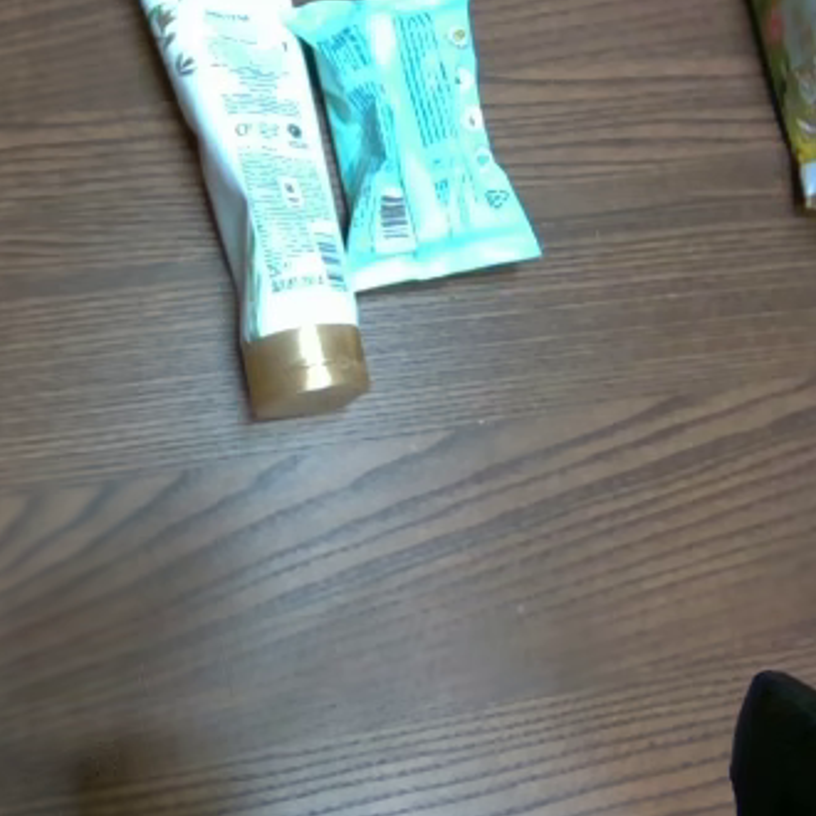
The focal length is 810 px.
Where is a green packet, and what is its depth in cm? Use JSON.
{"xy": [441, 223], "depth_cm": 34.1}
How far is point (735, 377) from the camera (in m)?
0.374
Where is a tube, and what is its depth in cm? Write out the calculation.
Pixel: (228, 45)
Edge pixels: (212, 203), (328, 177)
Span in pixels = sqrt((328 - 212)**2 + (203 - 177)**2) = 119 px
True span ~ 4.9 cm
Distance from the camera = focal length * true span / span in pixels = 810 * 4.9 / 119 = 33.4 cm
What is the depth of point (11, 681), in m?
0.328
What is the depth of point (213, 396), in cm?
34.7
